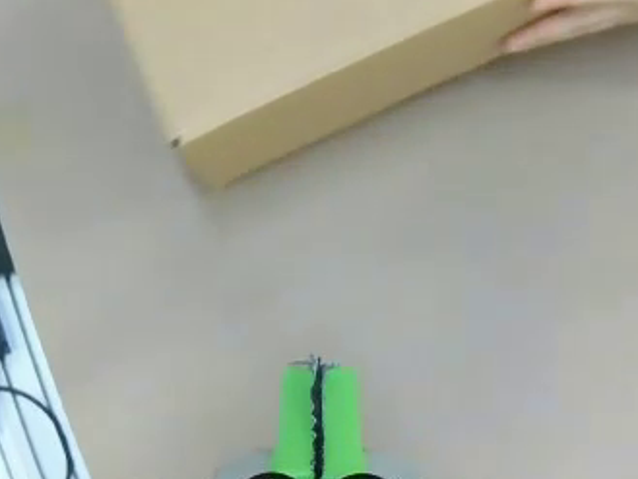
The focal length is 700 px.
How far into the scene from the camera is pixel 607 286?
44.9 cm

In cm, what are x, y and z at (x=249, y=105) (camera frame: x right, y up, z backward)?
(-3.6, 7.0, -36.4)

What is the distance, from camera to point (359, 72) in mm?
380

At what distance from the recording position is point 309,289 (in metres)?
0.45

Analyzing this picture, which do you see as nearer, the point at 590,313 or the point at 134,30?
the point at 134,30

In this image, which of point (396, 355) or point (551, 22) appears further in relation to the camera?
point (396, 355)

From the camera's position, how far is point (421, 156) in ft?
1.53

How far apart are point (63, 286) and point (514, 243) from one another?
0.30 metres

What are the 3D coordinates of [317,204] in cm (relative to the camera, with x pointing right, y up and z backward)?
(-0.1, 2.3, -46.2)

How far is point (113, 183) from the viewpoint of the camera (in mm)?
467

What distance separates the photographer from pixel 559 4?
1.251ft

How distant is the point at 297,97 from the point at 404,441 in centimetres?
22.1

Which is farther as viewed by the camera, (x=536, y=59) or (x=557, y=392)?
(x=536, y=59)

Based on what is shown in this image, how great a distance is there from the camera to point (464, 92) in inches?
18.76

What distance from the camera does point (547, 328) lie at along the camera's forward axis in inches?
17.47

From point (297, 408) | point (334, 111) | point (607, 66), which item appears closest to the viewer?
point (297, 408)

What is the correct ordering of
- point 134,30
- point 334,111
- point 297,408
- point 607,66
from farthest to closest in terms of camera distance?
point 607,66 > point 334,111 > point 134,30 > point 297,408

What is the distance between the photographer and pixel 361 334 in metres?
0.45

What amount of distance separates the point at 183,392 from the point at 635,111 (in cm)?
37.1

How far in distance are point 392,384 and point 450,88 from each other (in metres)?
0.21

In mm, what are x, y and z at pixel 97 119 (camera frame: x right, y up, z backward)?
(-156, 85, -476)

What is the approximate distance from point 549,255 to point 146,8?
0.981 feet

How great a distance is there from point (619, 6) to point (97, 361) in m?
0.40
